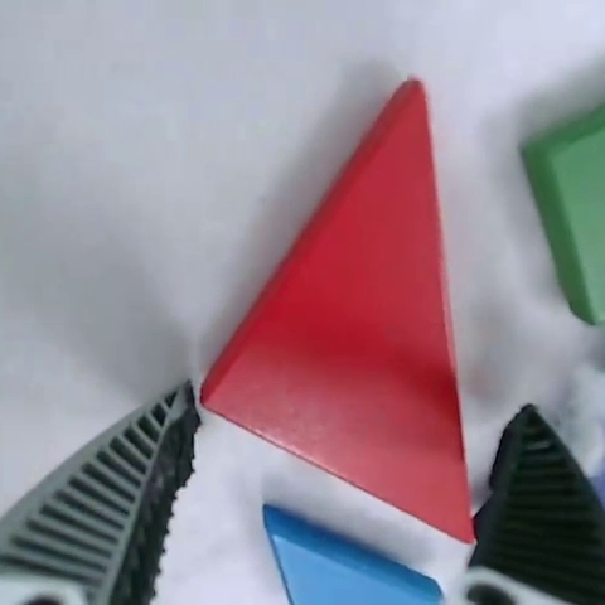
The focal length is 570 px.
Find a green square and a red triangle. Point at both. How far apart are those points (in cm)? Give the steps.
Green square: at (584, 214), depth: about 9.4 cm
Red triangle: at (358, 353), depth: about 10.7 cm
Difference across the image: about 4.2 cm
Depth difference = 10.7 - 9.4 = 1.3 cm
Total distance = sqrt(difference across the image^2 + depth difference^2) = sqrt(4.2^2 + 1.3^2) = 4.4 cm
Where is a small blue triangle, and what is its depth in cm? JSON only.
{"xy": [347, 567], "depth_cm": 12.6}
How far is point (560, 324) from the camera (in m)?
0.112
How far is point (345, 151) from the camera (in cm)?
10.0
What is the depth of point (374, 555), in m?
0.131
